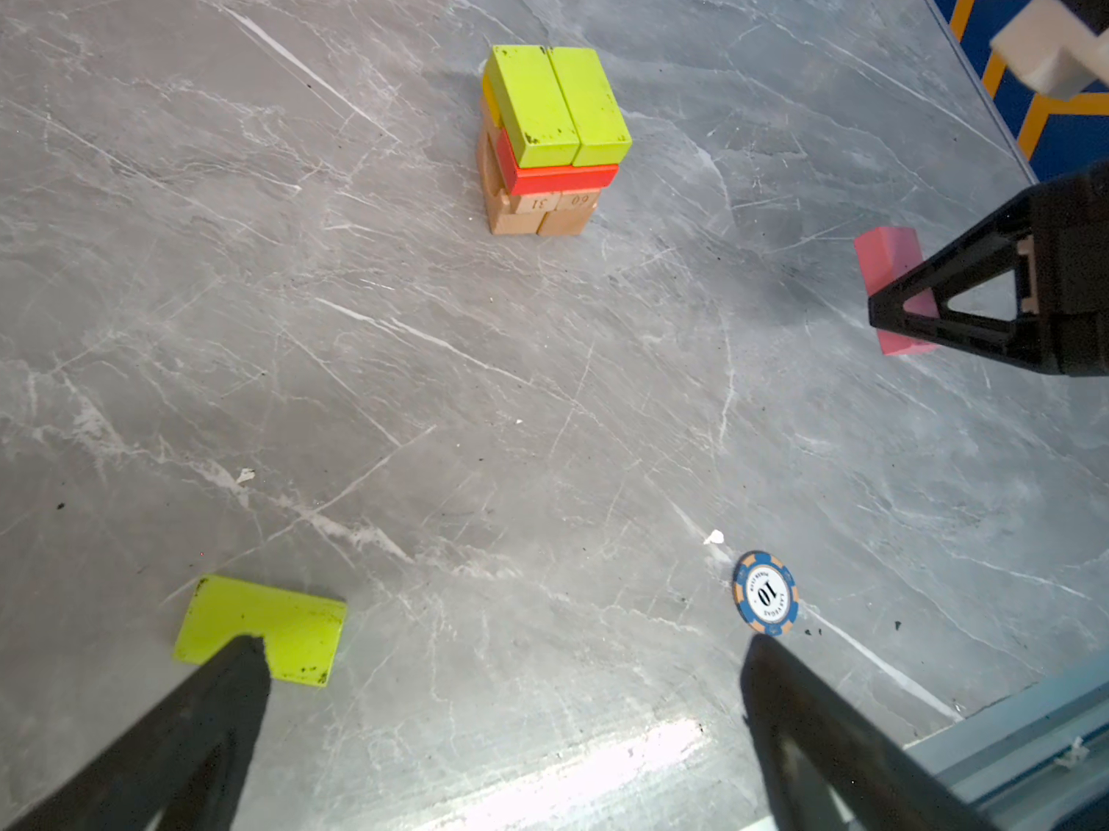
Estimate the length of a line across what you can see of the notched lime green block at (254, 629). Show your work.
Physical size: about 6.0 cm
Edge pixels: (185, 615), (337, 647)
Size in the image = sqrt((337 - 185)^2 + (647 - 615)^2) = 155 px
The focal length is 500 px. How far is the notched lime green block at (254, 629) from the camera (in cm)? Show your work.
Depth = focal length * physical size / size in the image = 500 * 6.0 / 155 = 19.4 cm
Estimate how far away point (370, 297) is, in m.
0.274
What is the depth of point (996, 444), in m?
0.358
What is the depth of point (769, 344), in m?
0.335
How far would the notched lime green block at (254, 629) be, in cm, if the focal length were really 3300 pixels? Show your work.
Depth = focal length * physical size / size in the image = 3300 * 6.0 / 155 = 127.7 cm
